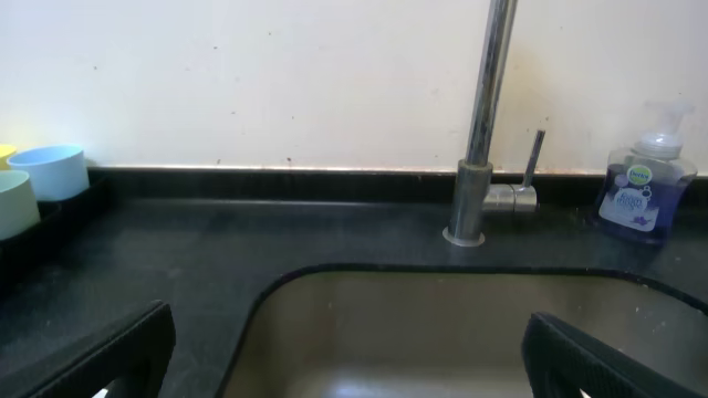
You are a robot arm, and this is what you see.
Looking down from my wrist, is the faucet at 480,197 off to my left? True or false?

False

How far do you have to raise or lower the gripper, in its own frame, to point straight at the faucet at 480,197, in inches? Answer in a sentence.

It's 4.5 in down.

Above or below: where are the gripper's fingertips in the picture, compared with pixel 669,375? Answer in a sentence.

The gripper's fingertips appear above pixel 669,375 in the picture.

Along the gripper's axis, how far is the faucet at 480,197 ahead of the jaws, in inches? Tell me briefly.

11.5 in along the approach axis.

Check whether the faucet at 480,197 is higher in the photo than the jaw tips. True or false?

True.

